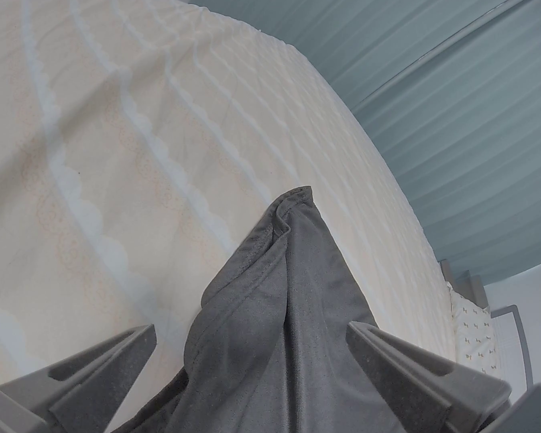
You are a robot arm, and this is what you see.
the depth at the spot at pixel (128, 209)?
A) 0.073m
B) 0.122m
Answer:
B
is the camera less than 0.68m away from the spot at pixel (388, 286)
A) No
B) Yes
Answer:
B
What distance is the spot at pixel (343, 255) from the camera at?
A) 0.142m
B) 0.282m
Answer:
B
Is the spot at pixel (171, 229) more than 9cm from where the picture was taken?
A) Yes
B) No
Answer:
A
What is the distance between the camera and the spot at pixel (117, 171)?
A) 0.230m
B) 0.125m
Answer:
B
